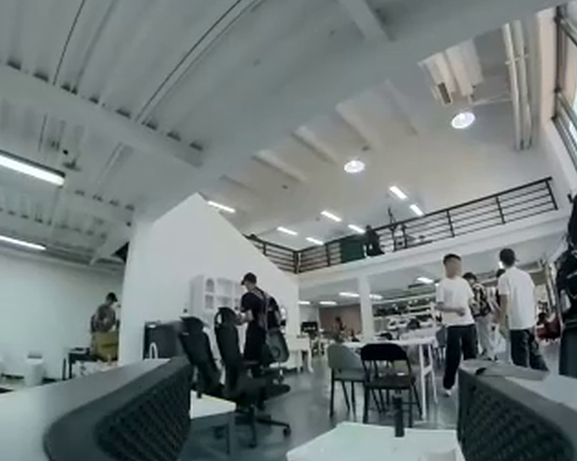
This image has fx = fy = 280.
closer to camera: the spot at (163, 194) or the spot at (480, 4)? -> The spot at (480, 4).
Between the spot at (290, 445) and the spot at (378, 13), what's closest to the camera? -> The spot at (378, 13).
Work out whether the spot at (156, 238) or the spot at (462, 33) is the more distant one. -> The spot at (156, 238).
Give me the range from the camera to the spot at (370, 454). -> 0.79 m.
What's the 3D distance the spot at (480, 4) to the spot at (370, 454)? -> 2.06 m.
